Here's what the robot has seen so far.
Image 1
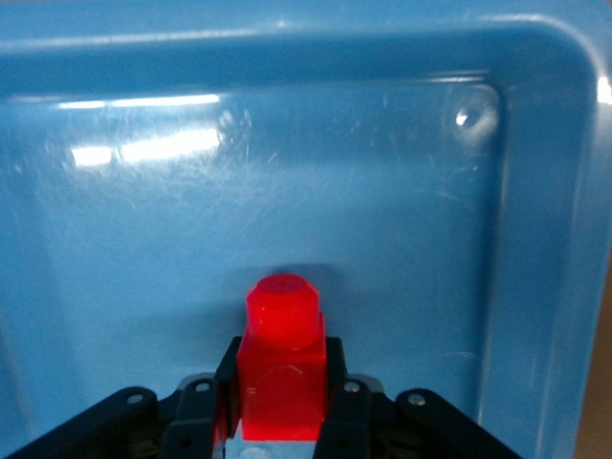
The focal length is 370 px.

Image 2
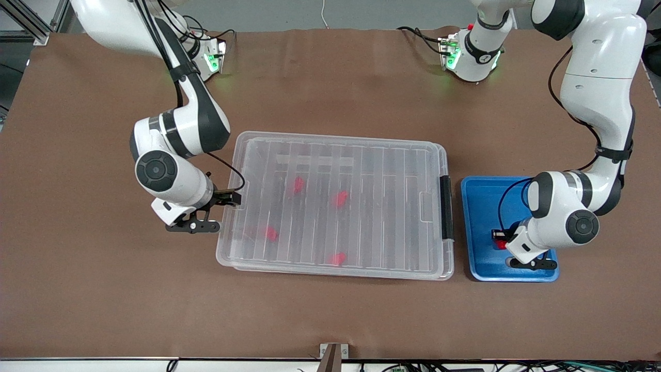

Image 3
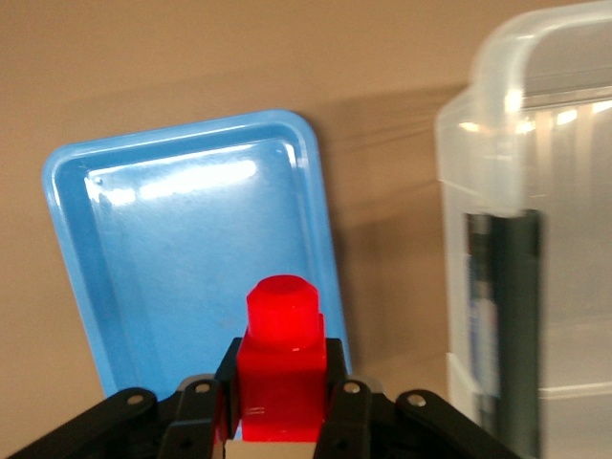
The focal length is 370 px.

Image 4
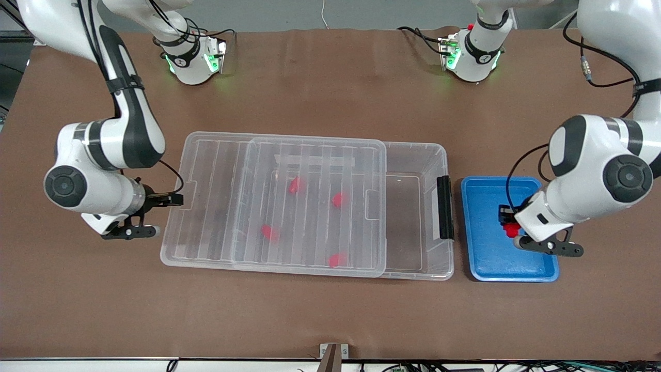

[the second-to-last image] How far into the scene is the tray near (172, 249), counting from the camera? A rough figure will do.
approximately 388 mm
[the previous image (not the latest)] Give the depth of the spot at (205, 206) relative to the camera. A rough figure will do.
approximately 378 mm
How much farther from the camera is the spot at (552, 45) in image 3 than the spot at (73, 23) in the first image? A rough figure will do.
104 mm
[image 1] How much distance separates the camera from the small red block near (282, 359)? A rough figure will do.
approximately 128 mm
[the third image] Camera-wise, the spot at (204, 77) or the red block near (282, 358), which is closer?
the red block near (282, 358)
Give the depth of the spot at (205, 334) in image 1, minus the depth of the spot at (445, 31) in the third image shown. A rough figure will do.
-176 mm
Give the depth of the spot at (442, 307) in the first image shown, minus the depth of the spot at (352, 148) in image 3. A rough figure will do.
-203 mm
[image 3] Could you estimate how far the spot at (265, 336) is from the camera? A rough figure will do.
approximately 132 mm
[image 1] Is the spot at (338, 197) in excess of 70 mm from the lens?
yes
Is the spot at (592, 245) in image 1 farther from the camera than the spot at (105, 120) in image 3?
no
